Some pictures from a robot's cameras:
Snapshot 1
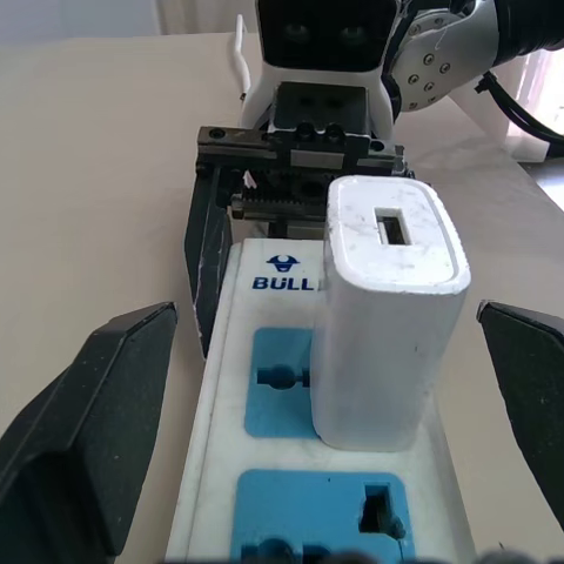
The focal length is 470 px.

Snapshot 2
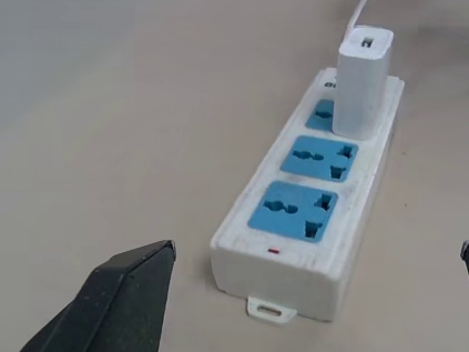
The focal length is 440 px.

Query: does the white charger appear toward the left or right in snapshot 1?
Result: right
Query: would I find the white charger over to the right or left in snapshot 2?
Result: right
